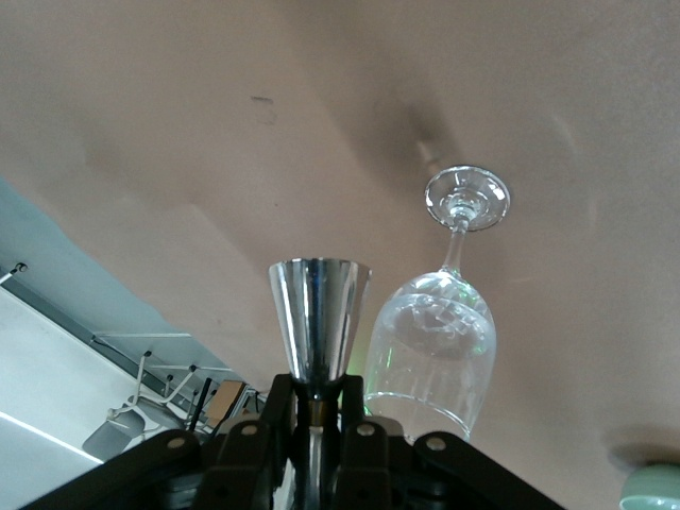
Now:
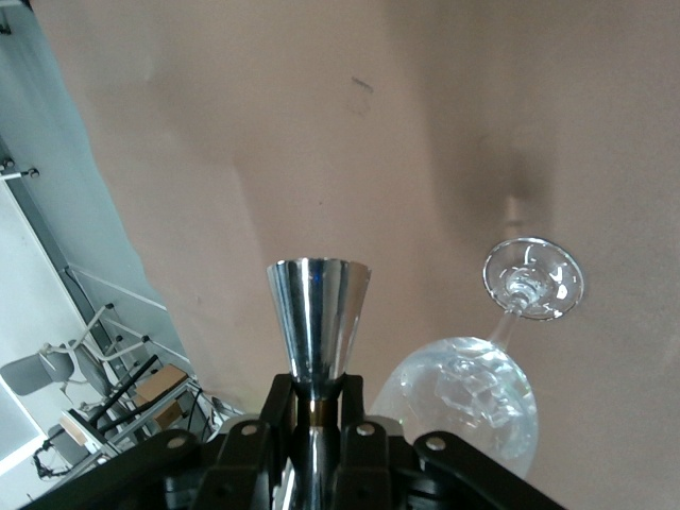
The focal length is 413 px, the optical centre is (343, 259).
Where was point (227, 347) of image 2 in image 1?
[261, 349]
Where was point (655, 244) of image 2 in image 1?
[542, 137]
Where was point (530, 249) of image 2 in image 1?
[456, 174]
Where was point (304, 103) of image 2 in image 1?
[223, 131]
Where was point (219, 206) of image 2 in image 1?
[196, 240]
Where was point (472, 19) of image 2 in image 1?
[321, 17]
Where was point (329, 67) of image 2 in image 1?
[229, 95]
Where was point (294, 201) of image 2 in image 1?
[255, 211]
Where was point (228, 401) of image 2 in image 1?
hidden
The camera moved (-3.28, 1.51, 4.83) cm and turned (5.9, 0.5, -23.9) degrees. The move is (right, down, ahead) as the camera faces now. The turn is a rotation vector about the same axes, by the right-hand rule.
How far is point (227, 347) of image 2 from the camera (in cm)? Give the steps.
Match in image 1: (261, 349)
Lens distortion: small
Without the rotation = (261, 349) rotated by (-5.9, -0.5, 23.9) degrees = (216, 350)
Parallax in x = 216 - 227 = -11 px
Pixels from centre = 216 - 343 = -127 px
Depth = (focal length · move right - pixels from centre · move ahead) / parallax = (413 · (-3.28) - (-127) · 4.83) / (-11) = (-1354.64 - (-613.41)) / (-11) = -741.23 / (-11) = 67.4 cm
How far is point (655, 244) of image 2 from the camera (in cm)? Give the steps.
Match in image 1: (542, 137)
Lens distortion: small
Without the rotation = (542, 137) rotated by (-5.9, -0.5, 23.9) degrees = (558, 269)
Parallax in x = 558 - 655 = -97 px
Pixels from centre = 558 - 343 = 215 px
Depth = (focal length · move right - pixels from centre · move ahead) / parallax = (413 · (-3.28) - 215 · 4.83) / (-97) = (-1354.64 - 1038.45) / (-97) = -2393.09 / (-97) = 24.7 cm
